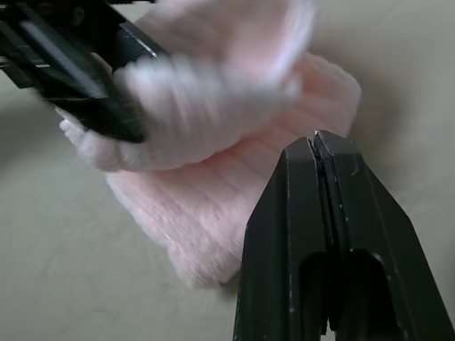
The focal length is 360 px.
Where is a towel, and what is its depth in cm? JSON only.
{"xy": [213, 217], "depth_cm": 14.2}
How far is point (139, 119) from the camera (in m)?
0.119
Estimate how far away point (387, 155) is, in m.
0.179
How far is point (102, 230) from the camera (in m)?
0.194
